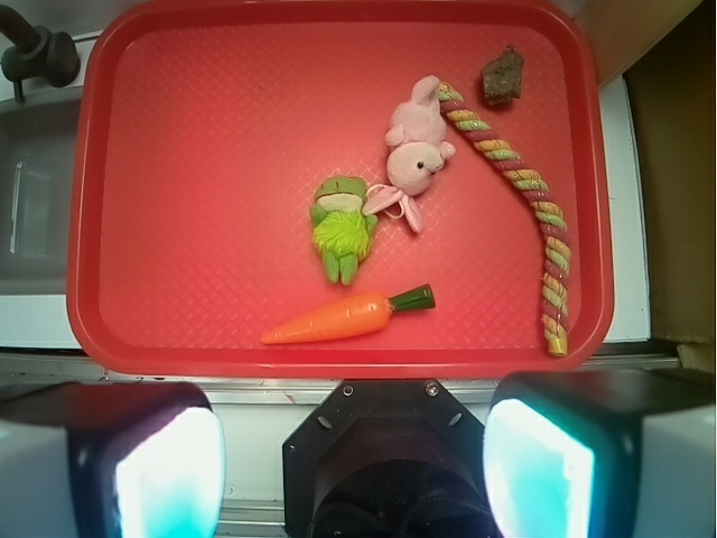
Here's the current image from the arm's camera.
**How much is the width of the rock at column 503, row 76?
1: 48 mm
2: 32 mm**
2

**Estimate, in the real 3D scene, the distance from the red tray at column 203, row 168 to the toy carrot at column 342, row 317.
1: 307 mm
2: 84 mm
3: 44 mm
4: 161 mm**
4

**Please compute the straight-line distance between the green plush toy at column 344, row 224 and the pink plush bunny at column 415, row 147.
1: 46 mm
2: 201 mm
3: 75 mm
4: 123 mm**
3

